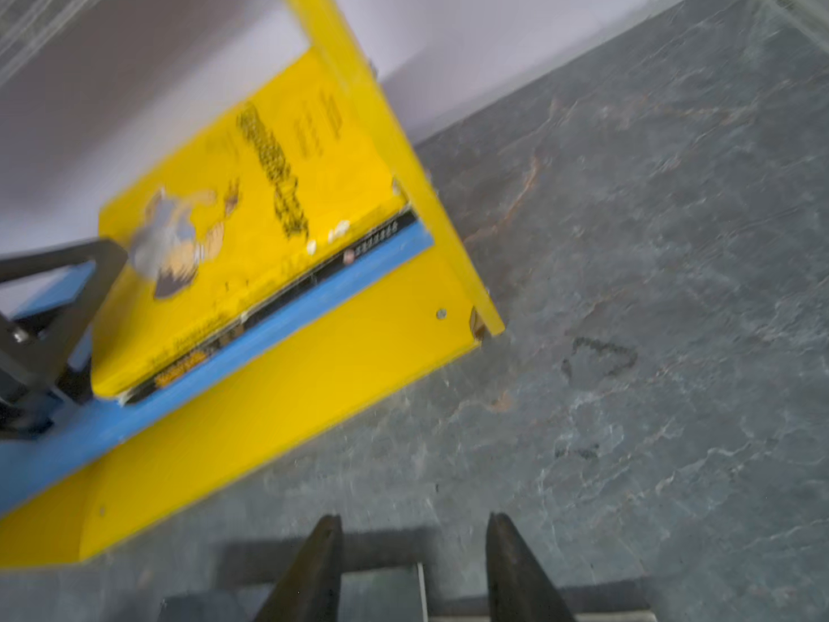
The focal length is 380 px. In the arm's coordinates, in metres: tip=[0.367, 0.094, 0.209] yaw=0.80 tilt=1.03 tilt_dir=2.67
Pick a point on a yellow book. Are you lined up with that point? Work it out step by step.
Yellow book: at (277, 188)
Going straight down, the gripper lands at: (541, 534)
Gap right in the picture ≈ -0.085 m
Gap up in the picture ≈ 0.159 m
Picture right, in the arm's axes = (cos(yaw), sin(yaw)) = (cos(0.80), sin(0.80)) = (0.697, 0.717)
Picture up, in the arm's axes = (-sin(yaw), cos(yaw)) = (-0.717, 0.697)
Move = gap right * picture right + gap up * picture up = -0.085 * (0.697, 0.717) + 0.159 * (-0.717, 0.697) = (-0.173, 0.050) m
Goal = tip + move = (0.367, 0.094) + (-0.173, 0.050) = (0.194, 0.144) m
Length of the move = sqrt((-0.173)^2 + 0.050^2) = 0.180 m
Lined up (within 0.02 m)? 0.180 >= 0.02, so no
